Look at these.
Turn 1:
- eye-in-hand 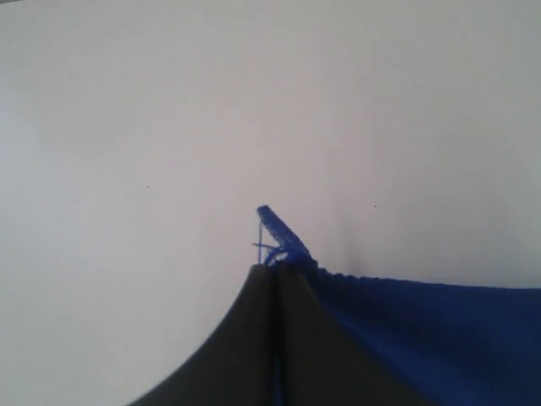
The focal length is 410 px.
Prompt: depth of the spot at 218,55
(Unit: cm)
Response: 31.1

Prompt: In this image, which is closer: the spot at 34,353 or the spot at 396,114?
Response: spot at 34,353

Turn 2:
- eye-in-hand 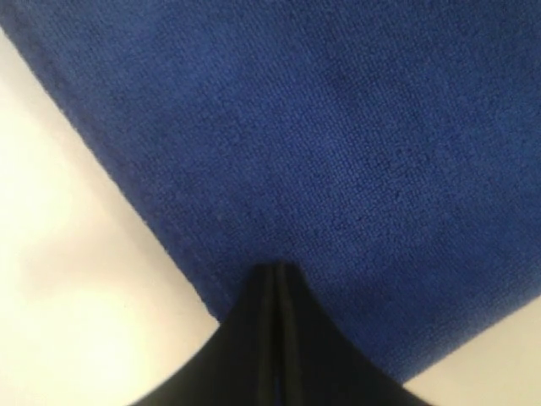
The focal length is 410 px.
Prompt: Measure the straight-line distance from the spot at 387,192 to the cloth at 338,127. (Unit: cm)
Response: 2.3

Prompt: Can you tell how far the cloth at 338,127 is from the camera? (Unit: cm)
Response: 11.2

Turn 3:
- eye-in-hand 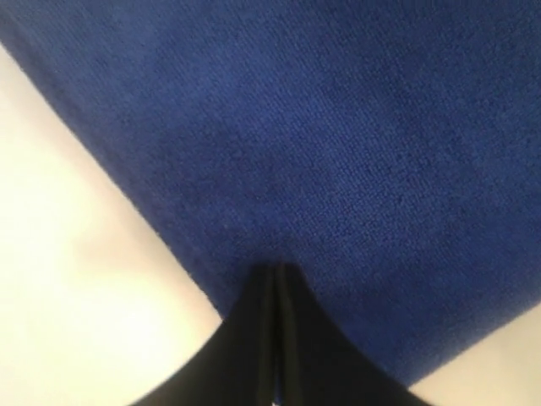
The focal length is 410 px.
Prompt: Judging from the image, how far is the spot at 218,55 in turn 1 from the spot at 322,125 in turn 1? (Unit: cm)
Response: 10.6

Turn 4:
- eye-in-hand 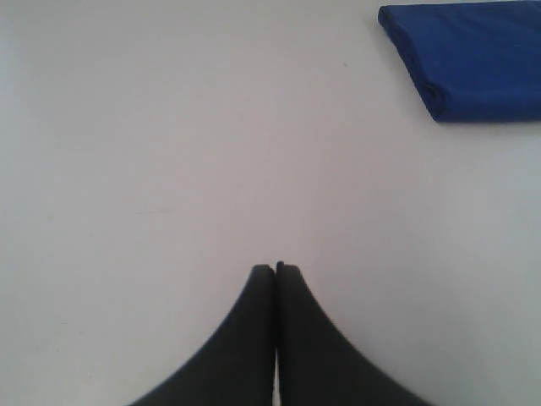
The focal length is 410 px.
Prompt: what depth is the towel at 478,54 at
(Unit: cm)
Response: 39.2

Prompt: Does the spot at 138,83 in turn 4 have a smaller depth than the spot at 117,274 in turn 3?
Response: no

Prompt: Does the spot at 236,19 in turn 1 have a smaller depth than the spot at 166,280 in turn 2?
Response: no

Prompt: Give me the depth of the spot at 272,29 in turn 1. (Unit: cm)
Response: 31.8

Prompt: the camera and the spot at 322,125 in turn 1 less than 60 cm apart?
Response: yes

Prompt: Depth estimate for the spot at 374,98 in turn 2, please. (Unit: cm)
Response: 11.3

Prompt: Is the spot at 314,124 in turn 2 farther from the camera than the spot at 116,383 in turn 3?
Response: no

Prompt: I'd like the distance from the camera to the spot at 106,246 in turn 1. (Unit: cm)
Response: 23.4

